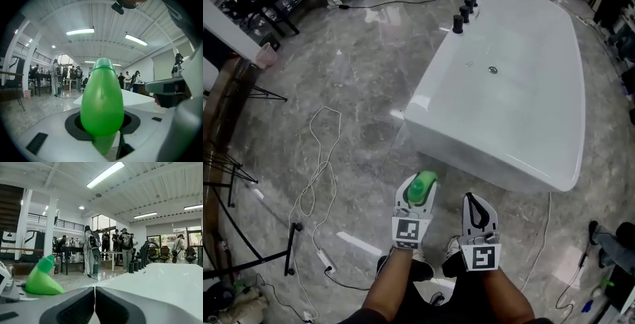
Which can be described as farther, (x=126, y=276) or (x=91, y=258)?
(x=91, y=258)

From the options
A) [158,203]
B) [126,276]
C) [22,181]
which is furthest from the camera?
[158,203]

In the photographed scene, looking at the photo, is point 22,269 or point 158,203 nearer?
point 22,269

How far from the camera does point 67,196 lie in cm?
291.8

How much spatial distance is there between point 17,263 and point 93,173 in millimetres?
3431

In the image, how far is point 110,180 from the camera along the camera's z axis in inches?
95.18

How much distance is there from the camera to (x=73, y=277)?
2320 mm

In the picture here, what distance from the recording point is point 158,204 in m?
3.42

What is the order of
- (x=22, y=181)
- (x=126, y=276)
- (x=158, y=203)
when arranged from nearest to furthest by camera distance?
(x=126, y=276) → (x=22, y=181) → (x=158, y=203)

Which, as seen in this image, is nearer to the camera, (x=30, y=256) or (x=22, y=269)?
(x=22, y=269)

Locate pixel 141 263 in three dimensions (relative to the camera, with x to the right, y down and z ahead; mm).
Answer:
(432, 218, 893)

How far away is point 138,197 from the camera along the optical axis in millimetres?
3219

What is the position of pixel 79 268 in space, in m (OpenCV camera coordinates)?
(-0.843, 1.000, 3.225)

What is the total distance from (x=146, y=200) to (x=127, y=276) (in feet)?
12.71

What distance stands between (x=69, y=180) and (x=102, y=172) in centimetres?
118.7

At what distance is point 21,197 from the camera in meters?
2.31

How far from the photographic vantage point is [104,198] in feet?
10.45

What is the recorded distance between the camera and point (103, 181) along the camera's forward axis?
98.16 inches

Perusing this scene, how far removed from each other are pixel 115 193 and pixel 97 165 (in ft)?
3.84

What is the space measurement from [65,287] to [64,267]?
1.35m

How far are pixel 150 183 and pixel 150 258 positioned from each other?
12.414 feet

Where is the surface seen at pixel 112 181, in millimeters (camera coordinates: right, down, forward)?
(399, -1983, 2465)

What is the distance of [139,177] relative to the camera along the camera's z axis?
6.949 feet
